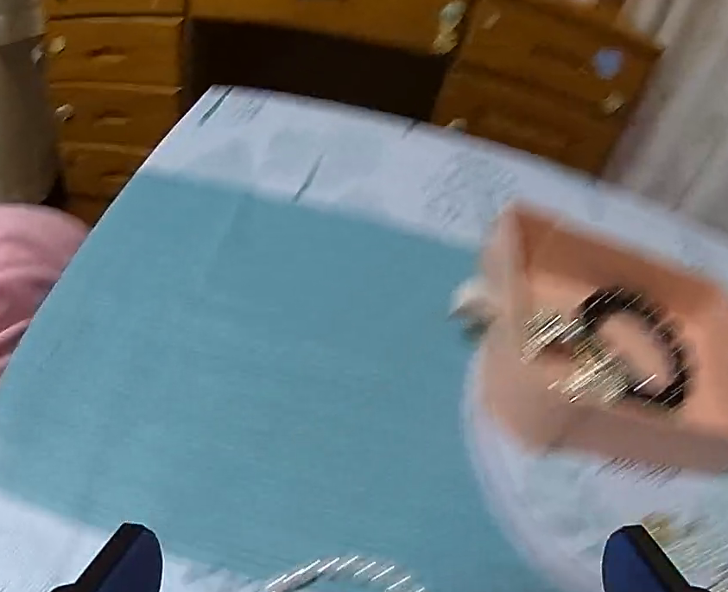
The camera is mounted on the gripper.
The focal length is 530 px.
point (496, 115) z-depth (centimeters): 94
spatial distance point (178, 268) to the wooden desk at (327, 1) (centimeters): 74
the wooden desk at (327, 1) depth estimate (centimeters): 82
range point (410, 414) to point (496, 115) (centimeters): 83
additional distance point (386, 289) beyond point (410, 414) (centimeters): 5
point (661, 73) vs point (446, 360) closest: point (446, 360)
